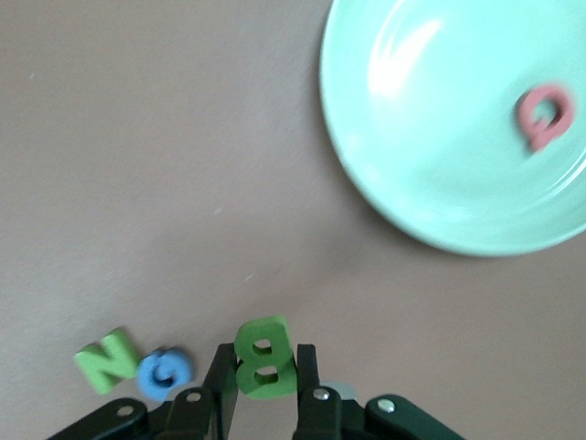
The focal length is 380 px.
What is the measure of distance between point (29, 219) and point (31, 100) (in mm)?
70

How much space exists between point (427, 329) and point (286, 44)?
0.641ft

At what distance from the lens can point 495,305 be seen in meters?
0.240

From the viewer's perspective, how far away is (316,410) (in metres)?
0.108

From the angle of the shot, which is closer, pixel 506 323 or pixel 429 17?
pixel 429 17

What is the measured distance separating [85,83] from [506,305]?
0.961 feet

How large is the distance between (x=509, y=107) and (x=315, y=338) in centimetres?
18.3

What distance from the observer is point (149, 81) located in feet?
0.725

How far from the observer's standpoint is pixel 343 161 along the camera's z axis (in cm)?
20.3

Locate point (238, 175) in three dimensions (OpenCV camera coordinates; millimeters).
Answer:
(-33, -27, 227)

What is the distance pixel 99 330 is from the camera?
0.234 meters

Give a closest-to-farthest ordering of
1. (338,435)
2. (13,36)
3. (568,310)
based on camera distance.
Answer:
(338,435) < (13,36) < (568,310)

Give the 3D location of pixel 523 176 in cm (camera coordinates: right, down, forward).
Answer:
(14.0, -2.7, 22.9)

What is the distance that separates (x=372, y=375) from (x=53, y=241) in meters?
0.217

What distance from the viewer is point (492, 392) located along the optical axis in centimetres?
24.6

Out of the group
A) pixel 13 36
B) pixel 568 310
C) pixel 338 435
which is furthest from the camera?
pixel 568 310

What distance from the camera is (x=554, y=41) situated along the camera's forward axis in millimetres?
223

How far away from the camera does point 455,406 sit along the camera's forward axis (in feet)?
0.808

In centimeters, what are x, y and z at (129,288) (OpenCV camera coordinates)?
(-10.2, 4.2, 23.2)

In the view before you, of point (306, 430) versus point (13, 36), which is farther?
point (13, 36)

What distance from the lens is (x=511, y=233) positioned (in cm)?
21.9

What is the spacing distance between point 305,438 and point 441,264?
174mm

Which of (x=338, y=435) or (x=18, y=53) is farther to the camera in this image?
(x=18, y=53)
